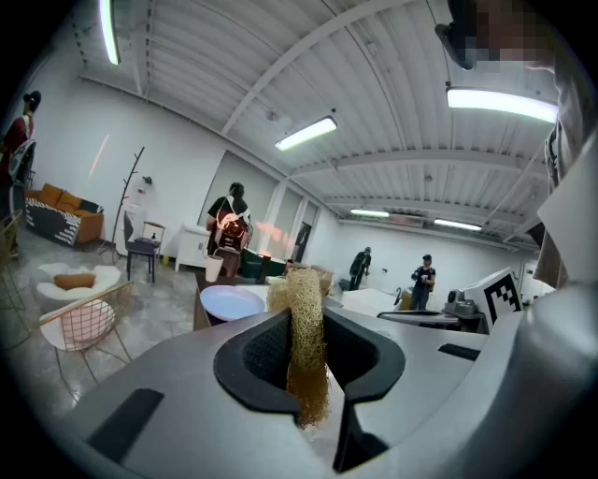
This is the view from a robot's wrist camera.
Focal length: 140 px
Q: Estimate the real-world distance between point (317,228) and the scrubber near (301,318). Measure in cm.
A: 490.8 cm
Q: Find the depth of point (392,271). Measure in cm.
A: 414.8 cm
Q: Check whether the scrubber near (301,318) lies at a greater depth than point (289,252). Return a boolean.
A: false
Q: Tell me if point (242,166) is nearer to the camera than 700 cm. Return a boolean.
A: true
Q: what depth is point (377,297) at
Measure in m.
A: 2.243 m
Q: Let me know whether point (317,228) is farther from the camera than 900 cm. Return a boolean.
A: false
